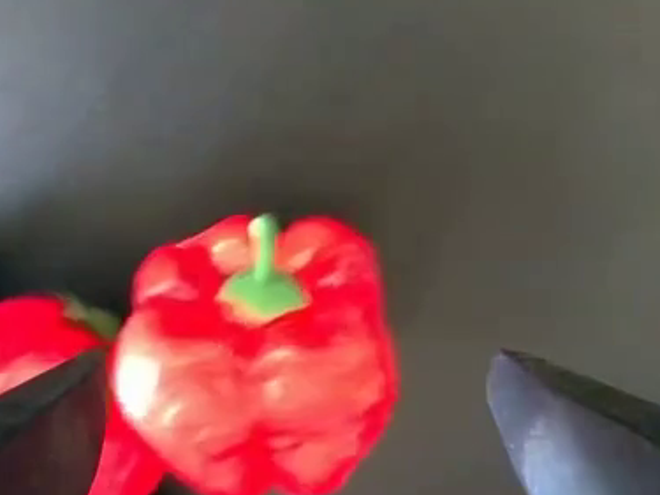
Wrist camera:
- Range to the point at (421,9)?
- 154mm
- Any idea how far the point at (421,9) is from the point at (629,372)?
- 128mm
- What's the depth of the point at (286,346) in this frame?
- 121mm
- the point at (314,265) further than 100mm from cam
Return a boolean.
- true
- Which is the more faraway one, the point at (379,27) or the point at (629,372)?
- the point at (629,372)
- How far is the point at (641,4) from me, looking through this camera?
- 154mm
- What distance separates the point at (565,37) from the camera?
- 157mm
